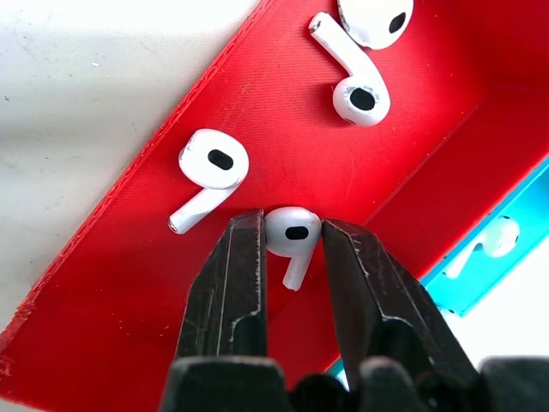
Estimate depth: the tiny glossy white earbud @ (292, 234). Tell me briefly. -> Along the camera's viewing axis, the tiny glossy white earbud @ (292, 234) is 0.098 meters out.
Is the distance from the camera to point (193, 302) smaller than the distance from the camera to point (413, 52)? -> Yes.
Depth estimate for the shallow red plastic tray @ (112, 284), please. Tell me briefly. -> The z-distance from the camera to the shallow red plastic tray @ (112, 284) is 0.101 meters.
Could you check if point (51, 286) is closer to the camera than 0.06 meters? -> No.
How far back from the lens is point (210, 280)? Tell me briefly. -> Point (210, 280) appears at a camera distance of 0.068 meters.
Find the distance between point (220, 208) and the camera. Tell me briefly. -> From the viewpoint of this photo, point (220, 208) is 0.101 meters away.
